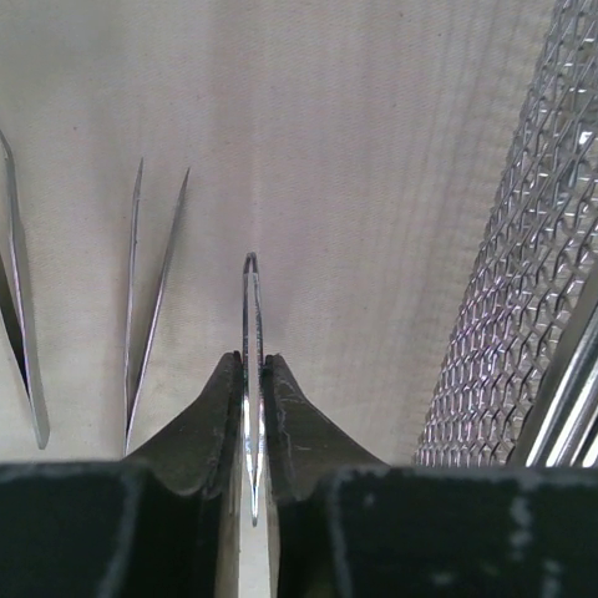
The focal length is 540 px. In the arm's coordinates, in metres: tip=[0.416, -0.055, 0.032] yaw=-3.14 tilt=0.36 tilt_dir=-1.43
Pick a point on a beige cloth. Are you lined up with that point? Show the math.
Beige cloth: at (333, 106)
Where the gripper would land: (257, 334)
Error right in the image ≈ 0.018 m
Error up in the image ≈ 0.067 m
Image right, in the arm's axes = (cos(yaw), sin(yaw)) = (cos(-3.14), sin(-3.14)) = (-1.000, -0.002)
Image up, in the arm's axes = (-sin(yaw), cos(yaw)) = (0.002, -1.000)
Move = error right × image right + error up × image up = 0.018 × (-1.000, -0.002) + 0.067 × (0.002, -1.000) = (-0.018, -0.067) m
Goal = tip + move = (0.416, -0.055) + (-0.018, -0.067) = (0.398, -0.122) m
Length of the move = √((-0.018)² + (-0.067)²) = 0.069 m
Lined up (within 0.02 m)? 0.069 ≥ 0.02, so no
